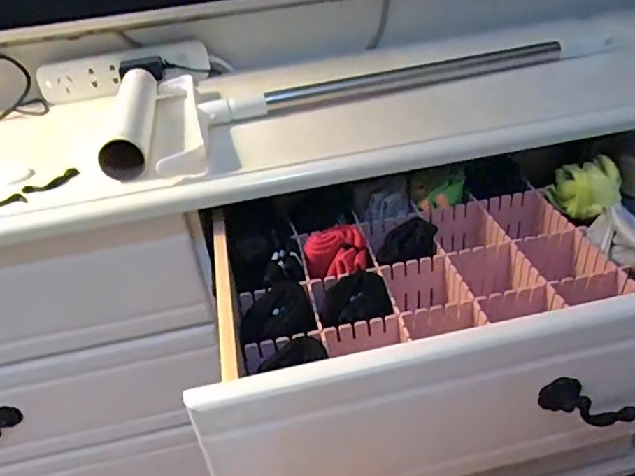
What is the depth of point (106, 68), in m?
0.72
